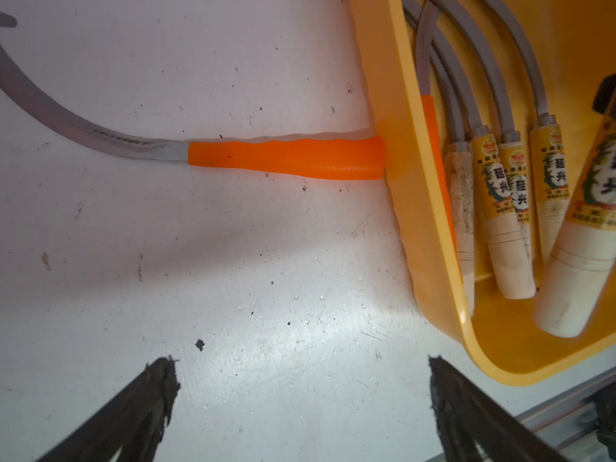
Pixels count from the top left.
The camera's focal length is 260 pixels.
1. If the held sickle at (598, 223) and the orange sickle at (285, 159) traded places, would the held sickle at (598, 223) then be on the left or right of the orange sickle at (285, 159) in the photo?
left
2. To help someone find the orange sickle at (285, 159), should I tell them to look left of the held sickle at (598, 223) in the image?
yes
